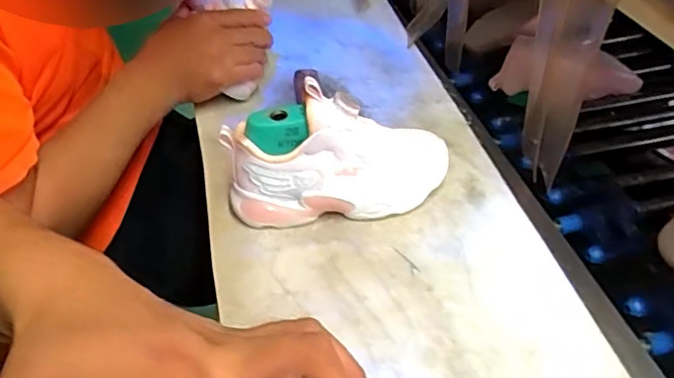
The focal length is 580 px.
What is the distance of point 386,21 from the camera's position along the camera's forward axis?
812 mm

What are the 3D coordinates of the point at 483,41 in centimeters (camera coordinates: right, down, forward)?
(20.6, -20.8, 82.1)

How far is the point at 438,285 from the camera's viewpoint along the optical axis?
0.461 metres

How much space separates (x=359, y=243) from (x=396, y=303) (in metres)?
0.068

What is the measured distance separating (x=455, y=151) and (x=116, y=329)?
0.410 meters

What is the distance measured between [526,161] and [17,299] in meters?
0.524

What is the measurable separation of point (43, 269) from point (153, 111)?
360 mm

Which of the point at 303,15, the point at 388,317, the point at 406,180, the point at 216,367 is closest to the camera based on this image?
the point at 216,367

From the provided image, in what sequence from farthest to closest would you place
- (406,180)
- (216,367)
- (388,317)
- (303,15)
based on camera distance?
1. (303,15)
2. (406,180)
3. (388,317)
4. (216,367)

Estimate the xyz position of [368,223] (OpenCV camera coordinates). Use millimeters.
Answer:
(28, 30, 514)

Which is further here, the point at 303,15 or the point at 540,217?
the point at 303,15

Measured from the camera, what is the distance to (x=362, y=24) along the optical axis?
792 mm

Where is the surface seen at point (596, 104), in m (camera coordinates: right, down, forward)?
(0.322, -0.105, 0.726)

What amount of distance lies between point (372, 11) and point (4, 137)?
0.524 metres

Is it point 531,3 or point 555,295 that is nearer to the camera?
point 555,295

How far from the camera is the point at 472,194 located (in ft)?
1.777

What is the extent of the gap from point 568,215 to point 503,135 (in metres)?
0.133

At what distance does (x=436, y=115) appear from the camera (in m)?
0.641

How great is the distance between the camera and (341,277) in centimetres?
46.5

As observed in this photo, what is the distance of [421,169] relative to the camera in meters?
0.521

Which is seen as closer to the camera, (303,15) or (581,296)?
(581,296)

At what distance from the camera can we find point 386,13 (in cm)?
83.5

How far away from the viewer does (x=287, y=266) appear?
0.477 meters
